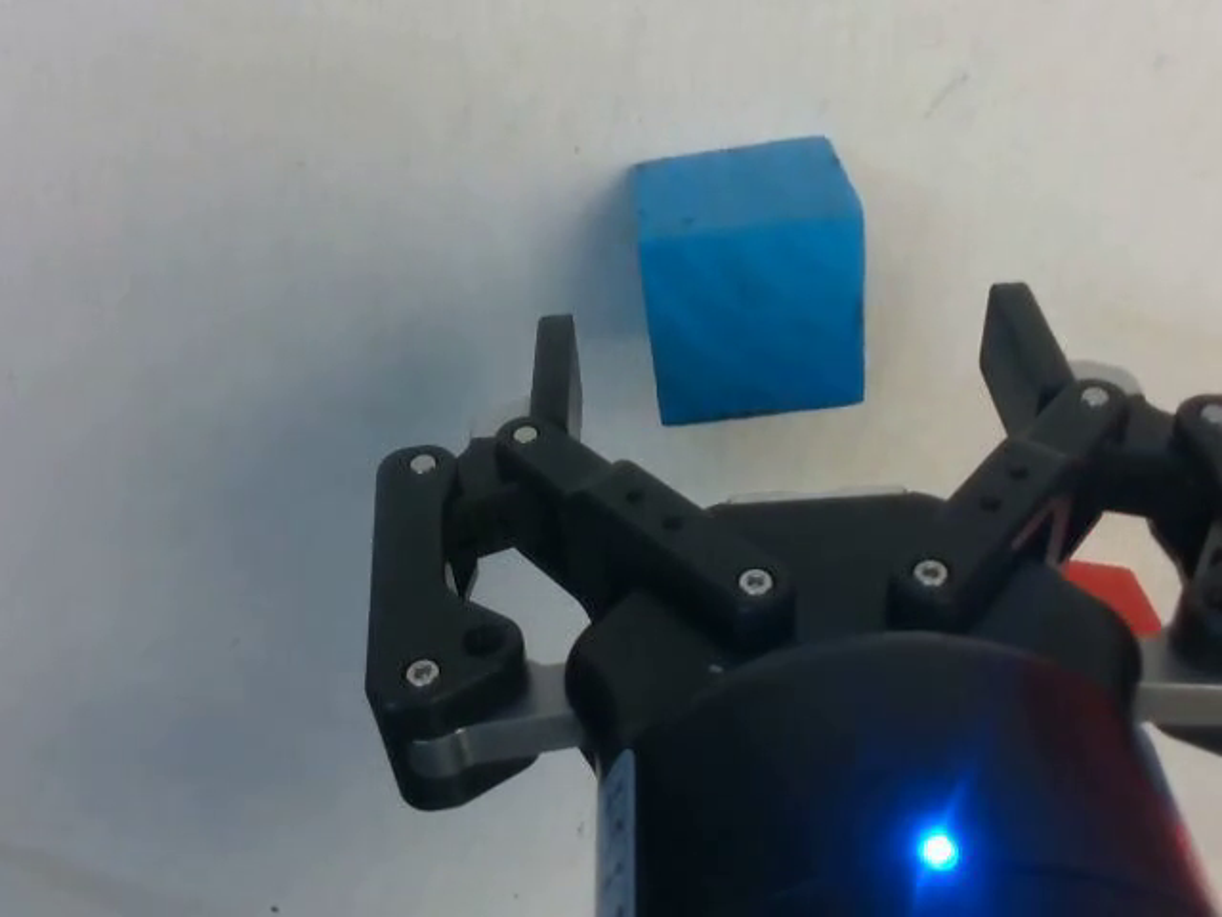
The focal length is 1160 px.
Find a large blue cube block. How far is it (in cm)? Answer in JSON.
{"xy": [749, 230], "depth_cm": 25.5}
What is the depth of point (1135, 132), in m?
0.294
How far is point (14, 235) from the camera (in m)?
0.310
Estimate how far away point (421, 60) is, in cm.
28.4
